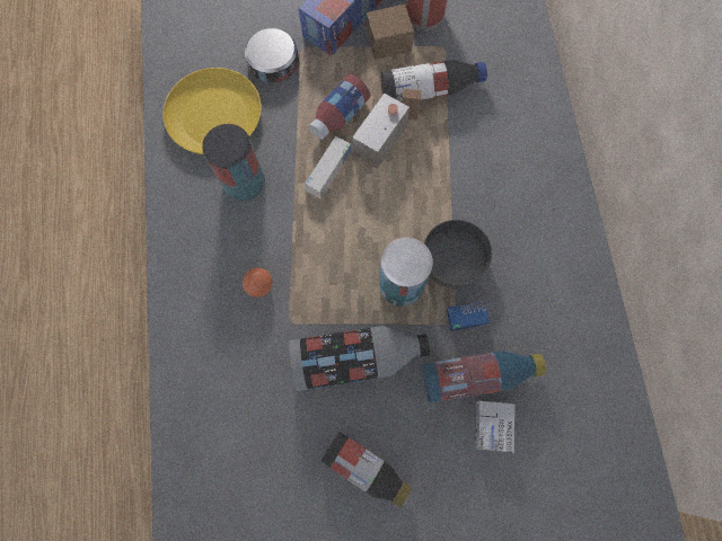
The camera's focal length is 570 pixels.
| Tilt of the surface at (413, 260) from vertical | 90 degrees |
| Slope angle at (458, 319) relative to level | 0 degrees |
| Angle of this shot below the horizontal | 74 degrees |
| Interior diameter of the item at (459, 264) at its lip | 0.097 m |
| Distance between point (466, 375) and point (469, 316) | 0.094 m |
